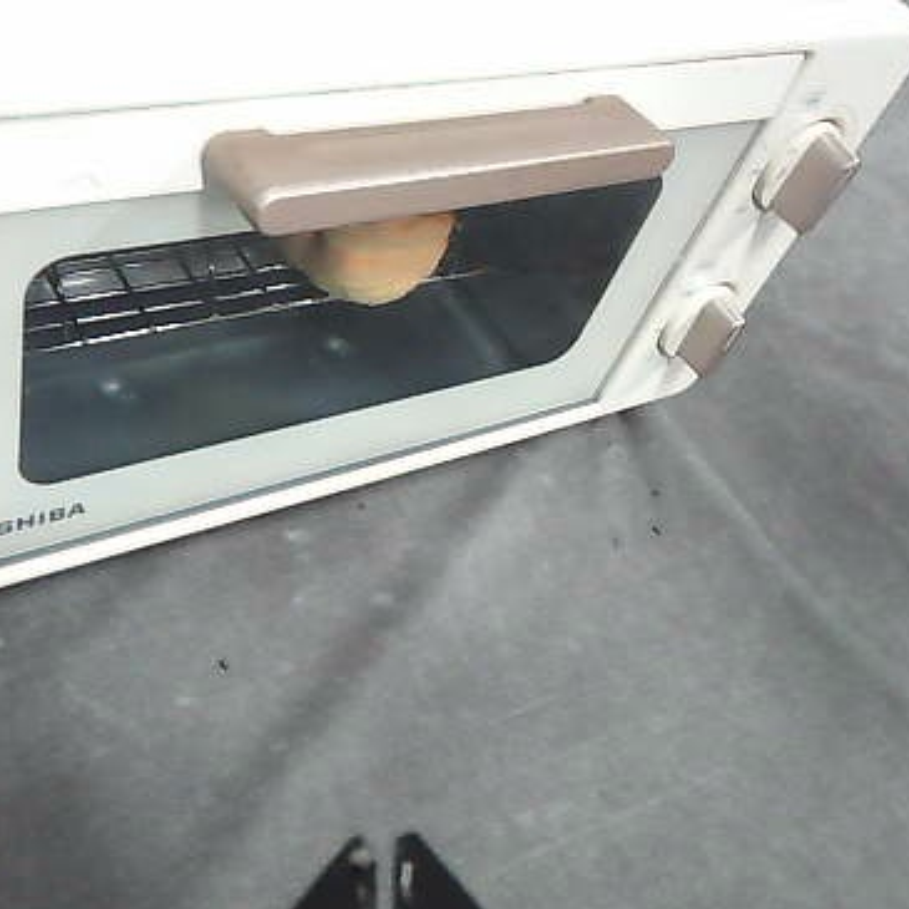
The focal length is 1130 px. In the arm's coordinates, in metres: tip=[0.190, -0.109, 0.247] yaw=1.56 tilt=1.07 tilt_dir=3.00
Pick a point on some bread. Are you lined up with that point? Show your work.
Bread: at (384, 255)
Spot straight below the gripper: below the image
Gap right in the image ≈ 0.021 m
Gap up in the image ≈ 0.251 m
Image right, in the arm's axes = (cos(yaw), sin(yaw)) = (cos(1.56), sin(1.56)) = (0.011, 1.000)
Image up, in the arm's axes = (-sin(yaw), cos(yaw)) = (-1.000, 0.011)
Move = gap right × image right + gap up × image up = 0.021 × (0.011, 1.000) + 0.251 × (-1.000, 0.011) = (-0.251, 0.024) m
Target = tip + move = (0.190, -0.109) + (-0.251, 0.024) = (-0.061, -0.085) m
Distance to move = √((-0.251)² + 0.024²) = 0.252 m
Lined up (within 0.02 m)? 0.252 ≥ 0.02, so no
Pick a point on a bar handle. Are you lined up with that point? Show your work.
Bar handle: at (434, 165)
Spot straight below the gripper: below the image
Gap right in the image ≈ 0.019 m
Gap up in the image ≈ 0.196 m
Image right, in the arm's axes = (cos(yaw), sin(yaw)) = (cos(1.56), sin(1.56)) = (0.011, 1.000)
Image up, in the arm's axes = (-sin(yaw), cos(yaw)) = (-1.000, 0.011)
Move = gap right × image right + gap up × image up = 0.019 × (0.011, 1.000) + 0.196 × (-1.000, 0.011) = (-0.196, 0.021) m
Target = tip + move = (0.190, -0.109) + (-0.196, 0.021) = (-0.006, -0.088) m
Distance to move = √((-0.196)² + 0.021²) = 0.197 m
Lined up (within 0.02 m)? 0.197 ≥ 0.02, so no
